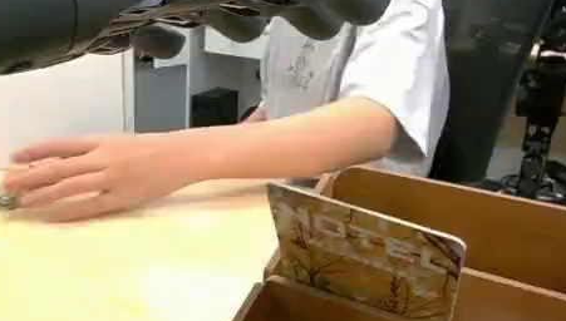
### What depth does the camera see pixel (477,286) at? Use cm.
17.4 centimeters.

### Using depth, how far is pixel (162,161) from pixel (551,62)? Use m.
1.718 meters.

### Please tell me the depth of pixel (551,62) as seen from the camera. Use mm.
1833 millimeters.

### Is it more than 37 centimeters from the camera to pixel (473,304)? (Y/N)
N.

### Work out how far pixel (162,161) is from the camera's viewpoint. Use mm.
468 millimeters.

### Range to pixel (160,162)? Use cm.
46.7 centimeters.

